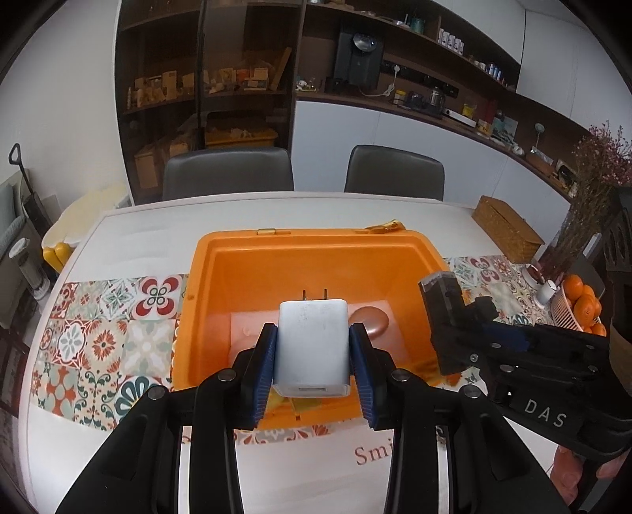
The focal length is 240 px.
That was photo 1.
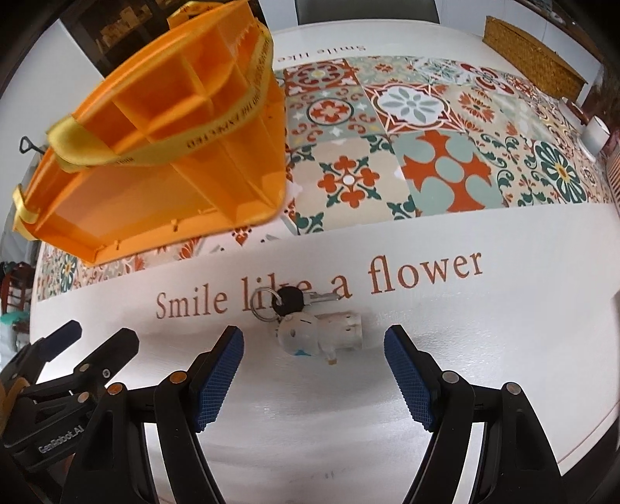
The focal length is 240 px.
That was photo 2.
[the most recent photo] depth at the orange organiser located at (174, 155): 10 cm
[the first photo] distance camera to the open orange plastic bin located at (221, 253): 27 cm
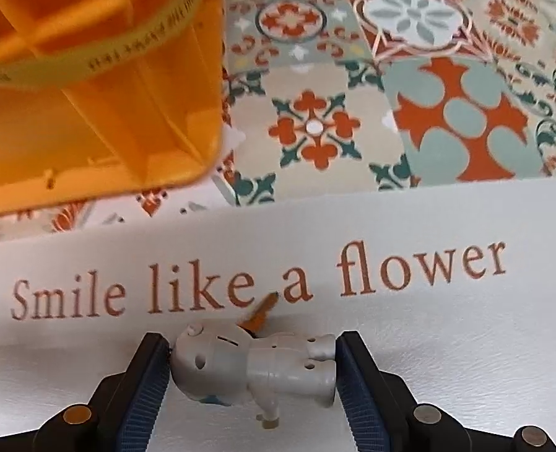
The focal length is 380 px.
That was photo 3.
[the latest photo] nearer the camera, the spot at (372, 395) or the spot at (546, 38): the spot at (372, 395)
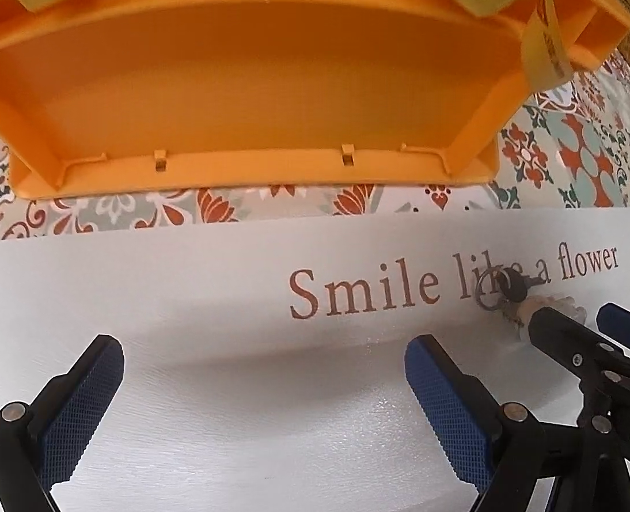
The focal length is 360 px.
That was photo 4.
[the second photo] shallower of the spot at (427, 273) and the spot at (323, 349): the spot at (323, 349)
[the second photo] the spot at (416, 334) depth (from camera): 14 cm
